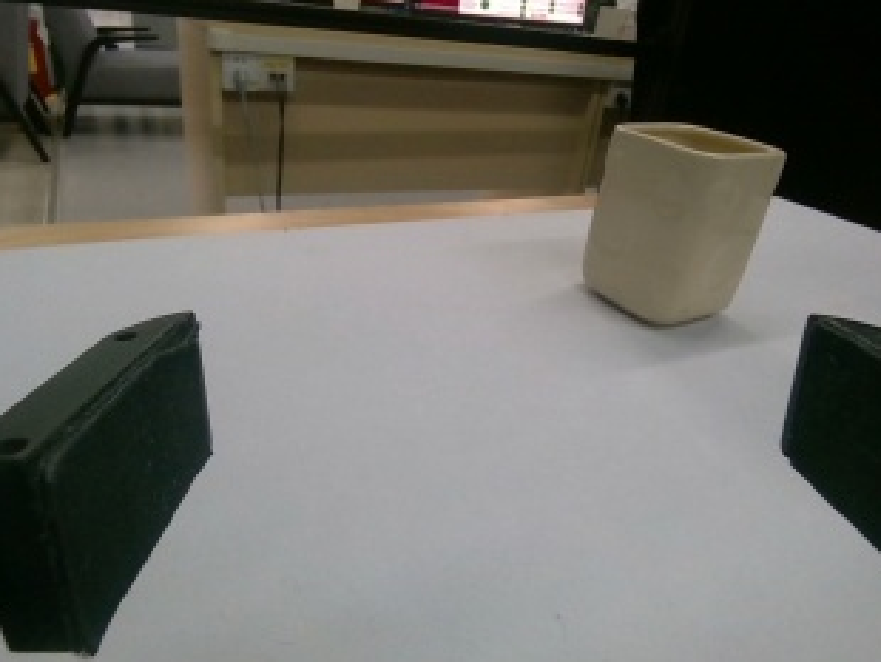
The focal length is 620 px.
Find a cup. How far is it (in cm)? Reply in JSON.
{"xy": [689, 174], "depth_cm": 33.6}
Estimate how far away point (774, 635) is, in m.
0.200
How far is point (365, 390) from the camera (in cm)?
29.6
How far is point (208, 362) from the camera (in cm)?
30.4
